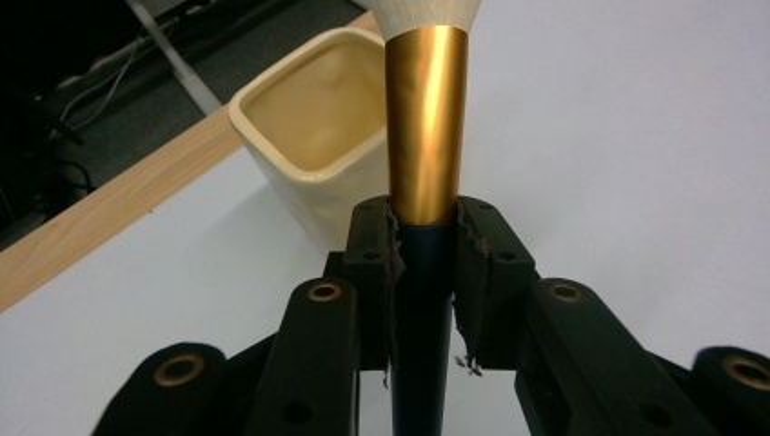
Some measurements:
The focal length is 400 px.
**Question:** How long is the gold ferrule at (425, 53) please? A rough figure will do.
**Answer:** 4 cm

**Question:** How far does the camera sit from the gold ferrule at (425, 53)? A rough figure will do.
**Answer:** 8 cm

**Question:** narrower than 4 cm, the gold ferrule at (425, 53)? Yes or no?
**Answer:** yes

